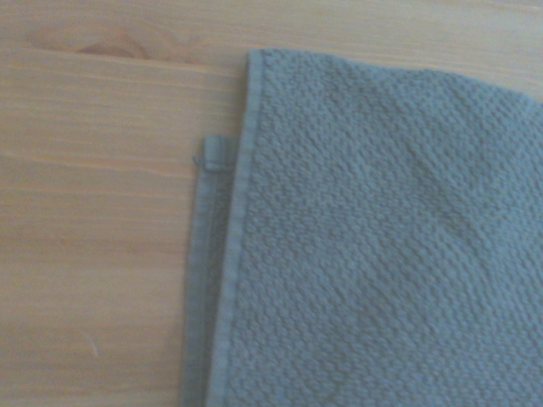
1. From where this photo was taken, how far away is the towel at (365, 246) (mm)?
223 mm
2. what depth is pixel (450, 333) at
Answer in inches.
9 in
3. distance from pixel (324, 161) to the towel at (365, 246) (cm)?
4 cm
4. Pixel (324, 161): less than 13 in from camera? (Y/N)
Y
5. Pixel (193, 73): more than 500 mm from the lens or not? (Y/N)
N
